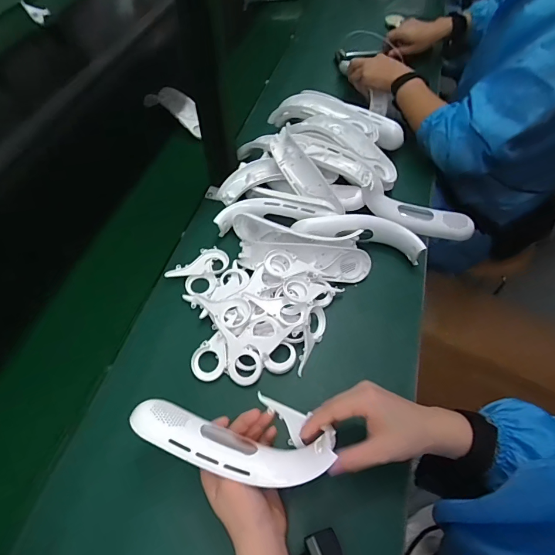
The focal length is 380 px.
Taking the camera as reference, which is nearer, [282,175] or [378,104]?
[282,175]

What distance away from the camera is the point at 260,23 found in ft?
3.887

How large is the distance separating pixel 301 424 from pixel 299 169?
42.4 cm

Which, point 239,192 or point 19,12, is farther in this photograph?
point 19,12

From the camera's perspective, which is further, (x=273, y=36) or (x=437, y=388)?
(x=273, y=36)

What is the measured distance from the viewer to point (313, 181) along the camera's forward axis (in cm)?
64.6

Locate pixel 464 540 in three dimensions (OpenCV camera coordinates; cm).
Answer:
(16.5, 23.1, 33.8)

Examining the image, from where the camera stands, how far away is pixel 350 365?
0.519 metres

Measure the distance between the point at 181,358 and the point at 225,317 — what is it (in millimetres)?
79

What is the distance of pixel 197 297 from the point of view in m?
0.552

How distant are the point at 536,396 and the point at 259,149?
25.89 inches

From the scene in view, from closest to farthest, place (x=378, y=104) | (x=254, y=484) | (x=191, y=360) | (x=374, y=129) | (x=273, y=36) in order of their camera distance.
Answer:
(x=254, y=484)
(x=191, y=360)
(x=374, y=129)
(x=378, y=104)
(x=273, y=36)

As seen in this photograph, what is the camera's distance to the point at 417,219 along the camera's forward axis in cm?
65.5

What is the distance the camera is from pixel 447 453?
379 mm

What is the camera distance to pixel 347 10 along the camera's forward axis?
1.134m

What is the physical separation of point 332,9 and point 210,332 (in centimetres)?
110.4

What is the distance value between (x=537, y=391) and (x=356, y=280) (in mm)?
393

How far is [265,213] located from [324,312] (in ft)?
0.639

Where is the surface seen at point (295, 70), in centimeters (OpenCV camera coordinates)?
(4.6, -51.5, 95.0)

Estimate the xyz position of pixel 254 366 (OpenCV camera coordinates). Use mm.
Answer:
(-29, 115, 492)

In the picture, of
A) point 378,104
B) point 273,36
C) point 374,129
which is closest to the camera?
point 374,129

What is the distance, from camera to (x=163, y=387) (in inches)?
19.12

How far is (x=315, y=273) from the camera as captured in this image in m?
0.559
